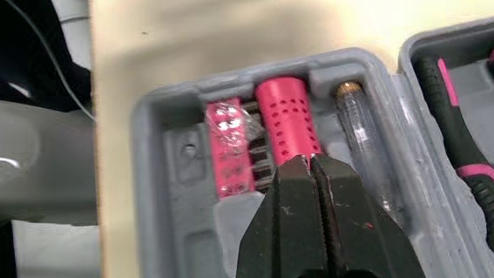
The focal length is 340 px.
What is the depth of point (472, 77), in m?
0.16
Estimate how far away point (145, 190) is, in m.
0.15
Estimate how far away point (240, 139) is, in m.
0.15
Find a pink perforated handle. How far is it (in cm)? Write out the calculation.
Pixel: (287, 116)
Edge pixels: (265, 124), (310, 113)
Size in pixels = sqrt((310 - 265)^2 + (124 - 113)^2) = 46 px
Real size ≈ 2.1 cm
Distance = focal length * real size / size in pixels = 340 * 2.1 / 46 = 15.5 cm
